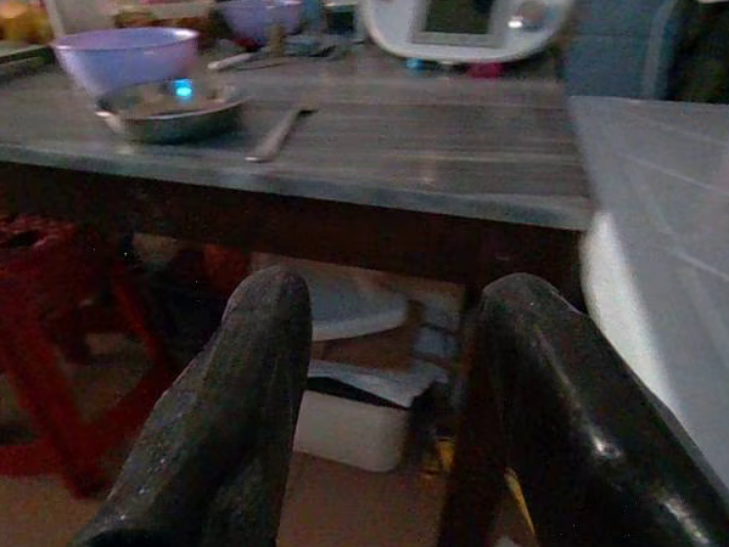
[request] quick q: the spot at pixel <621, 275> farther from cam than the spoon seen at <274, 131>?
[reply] no
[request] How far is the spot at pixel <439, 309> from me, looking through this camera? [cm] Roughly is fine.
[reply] approximately 94 cm
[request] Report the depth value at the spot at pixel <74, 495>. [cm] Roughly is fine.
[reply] approximately 88 cm
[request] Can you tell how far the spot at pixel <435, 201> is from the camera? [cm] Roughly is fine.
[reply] approximately 36 cm
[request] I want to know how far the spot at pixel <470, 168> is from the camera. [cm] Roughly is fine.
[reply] approximately 40 cm
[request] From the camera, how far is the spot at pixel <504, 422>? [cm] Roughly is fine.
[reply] approximately 9 cm
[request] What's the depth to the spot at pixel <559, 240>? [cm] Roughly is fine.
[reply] approximately 35 cm
